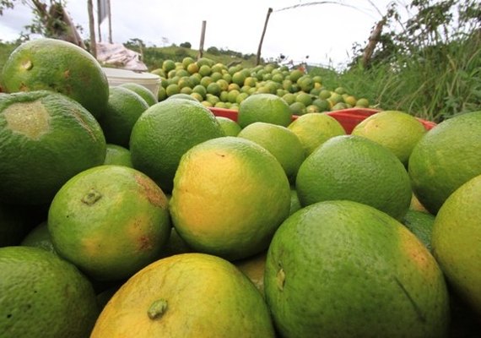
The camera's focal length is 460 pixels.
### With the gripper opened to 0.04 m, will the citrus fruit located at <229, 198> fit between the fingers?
no

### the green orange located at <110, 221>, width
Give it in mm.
74 mm

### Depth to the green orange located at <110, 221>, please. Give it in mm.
280 mm

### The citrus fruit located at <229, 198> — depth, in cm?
28.4 cm

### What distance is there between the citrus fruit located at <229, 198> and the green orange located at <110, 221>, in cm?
7.4 cm

